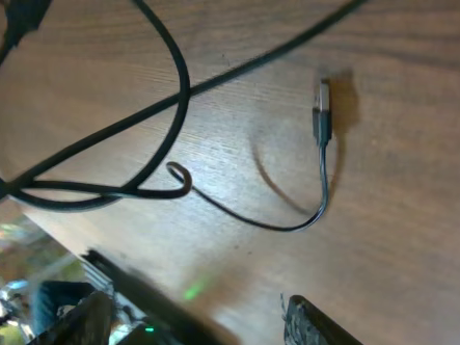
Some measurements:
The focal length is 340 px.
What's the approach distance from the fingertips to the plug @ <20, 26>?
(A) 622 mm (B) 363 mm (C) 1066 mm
(B)
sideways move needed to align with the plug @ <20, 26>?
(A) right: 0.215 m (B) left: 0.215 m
(B)
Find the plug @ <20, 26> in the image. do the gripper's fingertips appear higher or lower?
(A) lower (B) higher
(A)
